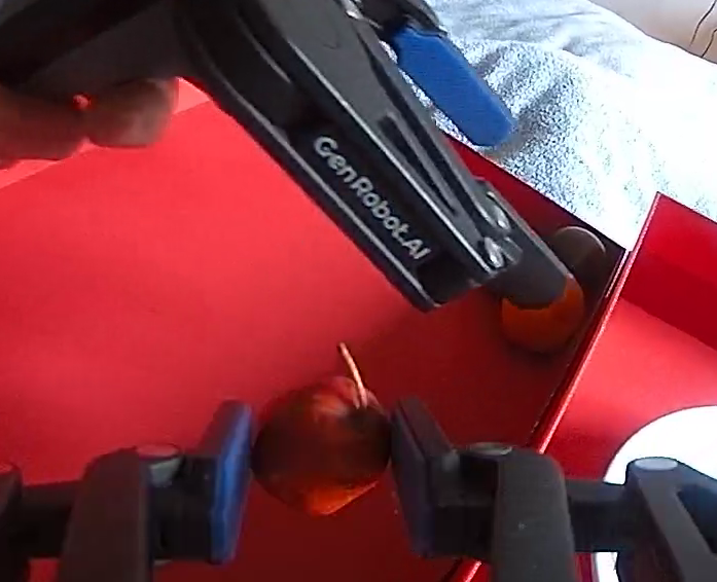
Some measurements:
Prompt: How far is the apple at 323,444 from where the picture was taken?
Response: 13.8 centimeters

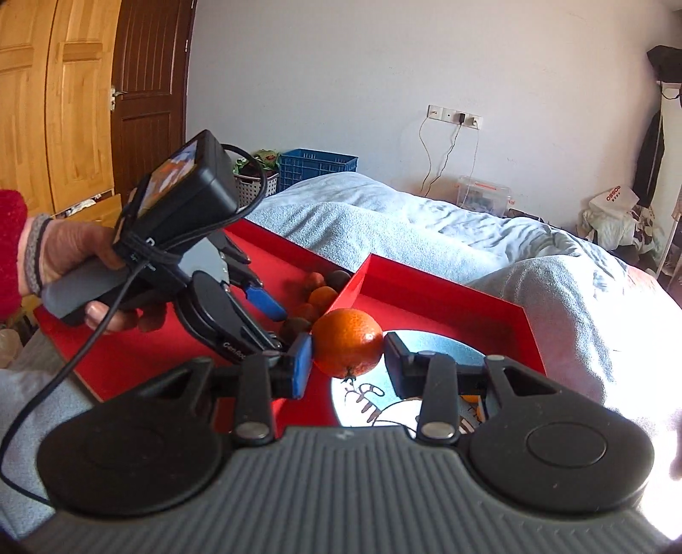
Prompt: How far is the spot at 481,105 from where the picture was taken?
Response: 171.1 centimeters

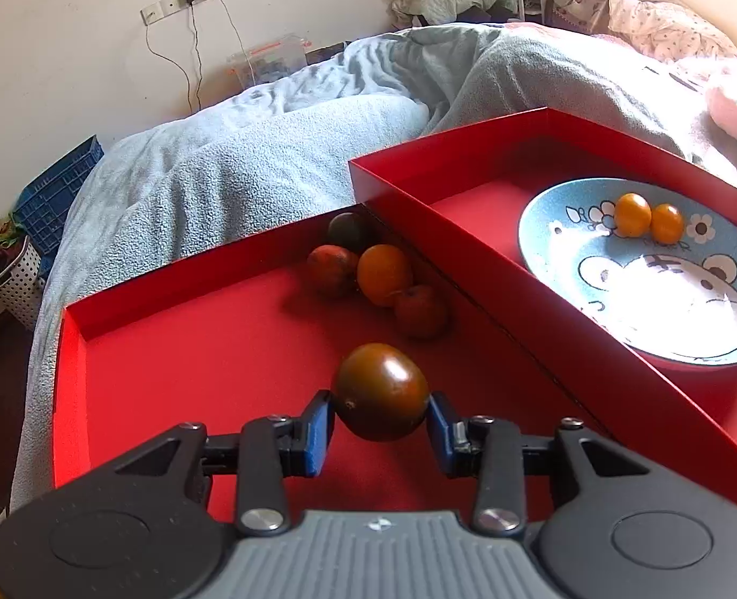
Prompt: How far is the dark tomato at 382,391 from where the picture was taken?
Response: 13.5 centimeters

